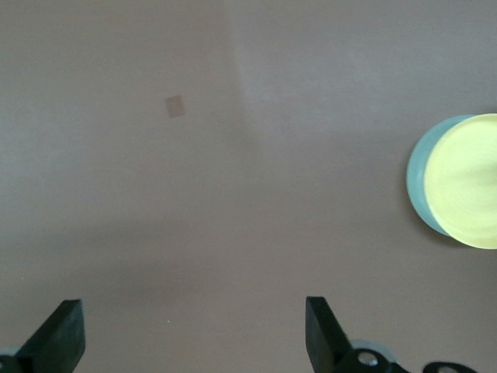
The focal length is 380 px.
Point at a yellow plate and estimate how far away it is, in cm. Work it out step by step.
Location: (476, 168)
Opposite edges: (475, 116), (475, 246)
Size in the image = 246 − 116 = 130 px
True size ≈ 18.3 cm
Distance = focal length × true size / size in the image = 380 × 18.3 / 130 = 53.5 cm
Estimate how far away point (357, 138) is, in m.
0.55
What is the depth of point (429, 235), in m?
0.55
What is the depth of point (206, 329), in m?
0.56
